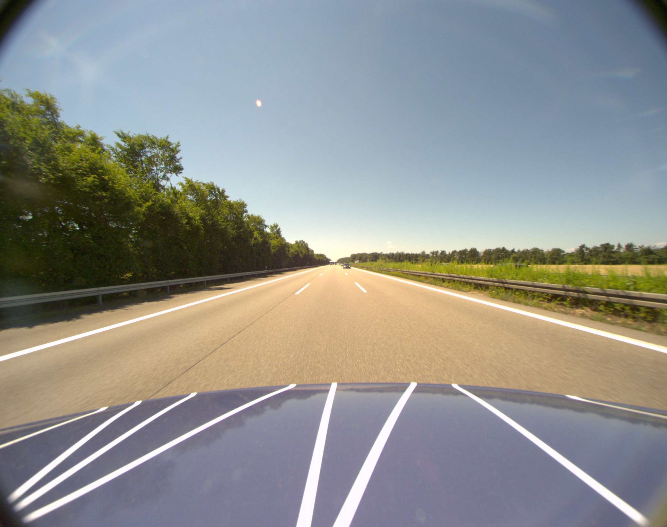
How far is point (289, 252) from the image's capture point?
202 feet

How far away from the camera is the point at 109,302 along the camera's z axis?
39.5ft

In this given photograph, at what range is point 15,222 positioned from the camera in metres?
8.77

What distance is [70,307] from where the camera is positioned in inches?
416

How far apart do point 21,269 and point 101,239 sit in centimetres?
330

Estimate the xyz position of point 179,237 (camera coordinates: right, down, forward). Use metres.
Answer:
(-12.05, -2.23, 18.15)

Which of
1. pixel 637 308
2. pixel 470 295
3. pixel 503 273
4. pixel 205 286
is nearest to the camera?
pixel 637 308

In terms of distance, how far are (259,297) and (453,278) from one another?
1059 centimetres

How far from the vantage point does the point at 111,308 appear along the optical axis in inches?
383

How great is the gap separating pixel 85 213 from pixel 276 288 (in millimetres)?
10080

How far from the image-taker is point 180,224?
1793cm

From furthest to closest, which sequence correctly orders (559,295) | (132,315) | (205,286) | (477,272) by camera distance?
(205,286) > (477,272) > (132,315) > (559,295)

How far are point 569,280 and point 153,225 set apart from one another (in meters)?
20.4

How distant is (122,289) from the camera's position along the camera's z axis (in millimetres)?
10836

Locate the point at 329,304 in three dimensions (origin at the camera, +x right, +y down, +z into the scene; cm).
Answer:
(-22, 151, 925)

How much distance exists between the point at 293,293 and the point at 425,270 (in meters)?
11.2

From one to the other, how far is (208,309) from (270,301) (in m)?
2.43

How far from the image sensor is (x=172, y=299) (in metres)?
12.0

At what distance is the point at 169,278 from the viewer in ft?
55.3

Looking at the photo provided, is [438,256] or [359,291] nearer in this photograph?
[359,291]

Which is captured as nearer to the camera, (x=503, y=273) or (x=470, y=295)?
(x=503, y=273)

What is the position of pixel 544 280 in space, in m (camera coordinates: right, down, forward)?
(6.82, 0.47, 7.62)

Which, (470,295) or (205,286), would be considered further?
(205,286)
